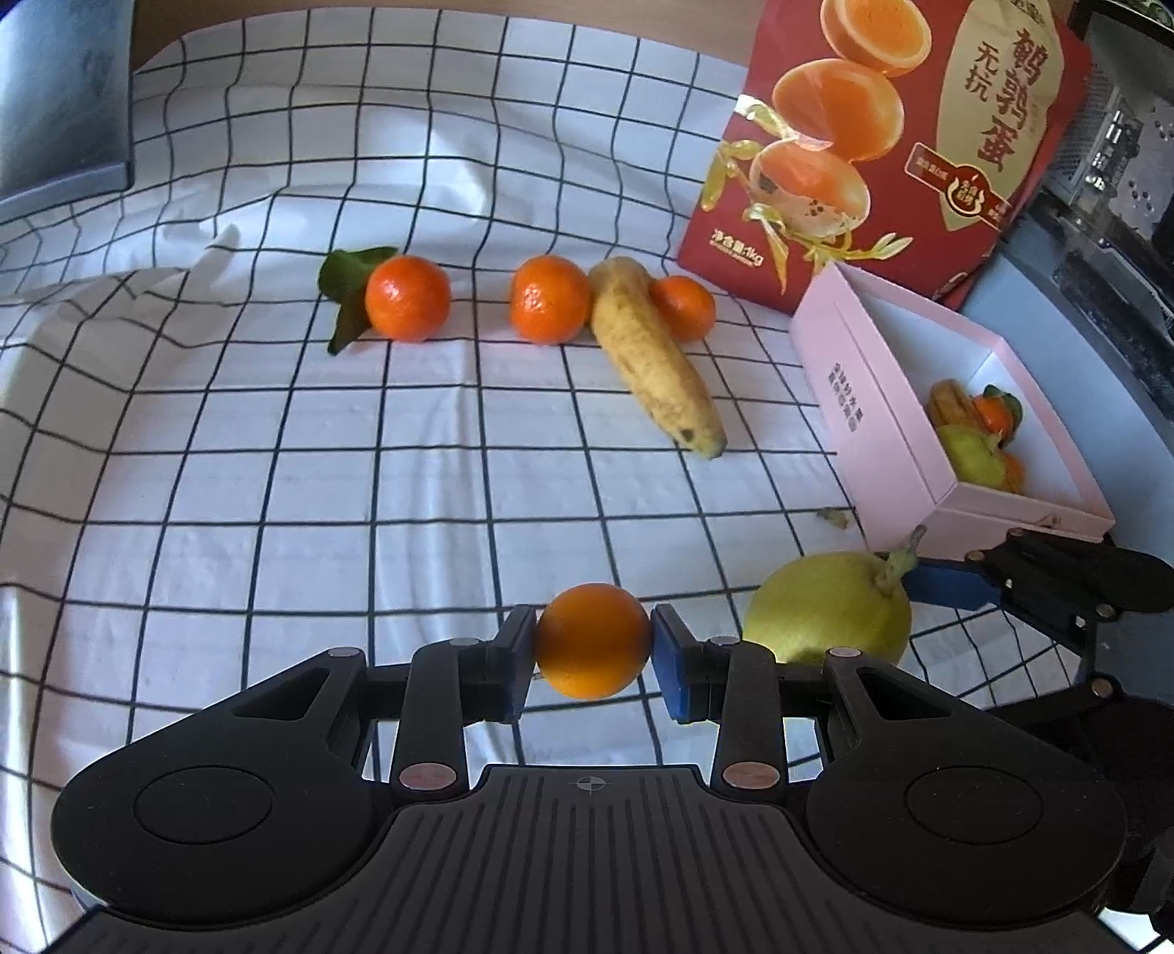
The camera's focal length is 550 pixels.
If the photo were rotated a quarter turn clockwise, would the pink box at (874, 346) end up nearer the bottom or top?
Bottom

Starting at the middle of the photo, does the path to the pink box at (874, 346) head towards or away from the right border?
Towards

